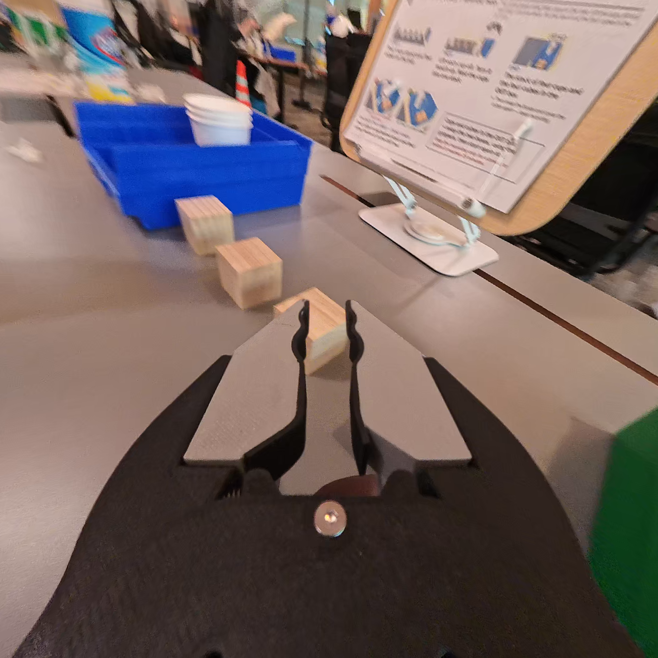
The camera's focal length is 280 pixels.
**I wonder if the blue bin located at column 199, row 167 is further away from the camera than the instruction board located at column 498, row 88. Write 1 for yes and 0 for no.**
1

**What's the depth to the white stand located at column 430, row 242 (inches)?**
18.7 inches

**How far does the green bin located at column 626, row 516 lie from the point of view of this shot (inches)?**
7.1 inches

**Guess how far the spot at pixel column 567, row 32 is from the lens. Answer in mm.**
265 millimetres

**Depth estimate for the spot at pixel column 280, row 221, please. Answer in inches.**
18.2 inches

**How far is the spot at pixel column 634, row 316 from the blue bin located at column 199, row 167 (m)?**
0.667 metres

